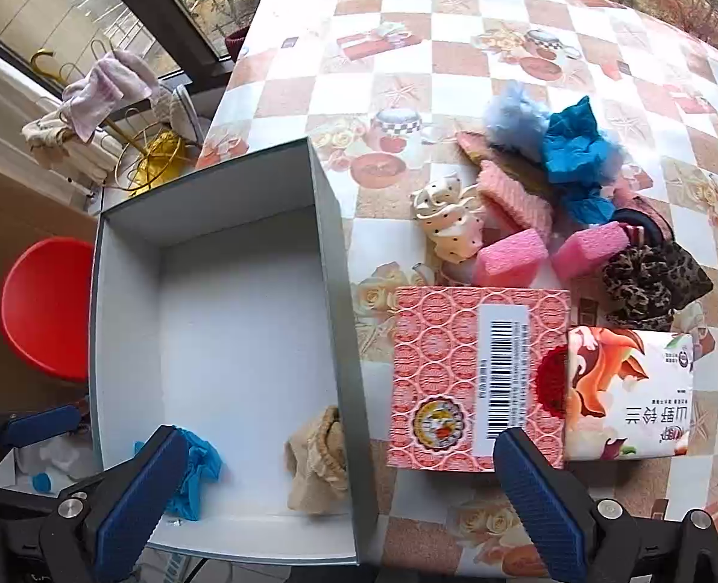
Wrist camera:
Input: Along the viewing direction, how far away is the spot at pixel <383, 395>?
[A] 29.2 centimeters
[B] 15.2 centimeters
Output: A
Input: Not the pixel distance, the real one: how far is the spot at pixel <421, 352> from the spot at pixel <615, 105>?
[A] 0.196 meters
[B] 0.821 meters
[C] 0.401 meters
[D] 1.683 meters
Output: C
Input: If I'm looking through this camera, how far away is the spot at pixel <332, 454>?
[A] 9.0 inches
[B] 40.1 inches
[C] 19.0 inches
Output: A
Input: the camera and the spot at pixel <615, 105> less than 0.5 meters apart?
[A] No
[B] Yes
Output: B
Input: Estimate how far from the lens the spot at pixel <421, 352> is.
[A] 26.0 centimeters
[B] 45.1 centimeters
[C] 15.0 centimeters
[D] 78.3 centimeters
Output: C
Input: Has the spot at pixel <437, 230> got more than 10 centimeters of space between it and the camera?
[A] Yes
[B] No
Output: A
